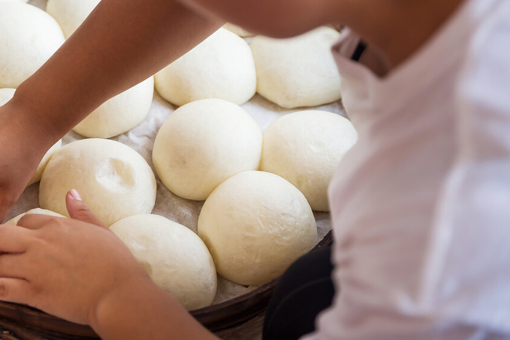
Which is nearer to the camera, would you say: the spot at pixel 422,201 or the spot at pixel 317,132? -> the spot at pixel 422,201
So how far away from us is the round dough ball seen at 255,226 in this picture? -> 895 mm
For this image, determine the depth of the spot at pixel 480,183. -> 558 mm
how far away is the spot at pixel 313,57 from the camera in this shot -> 1086 mm
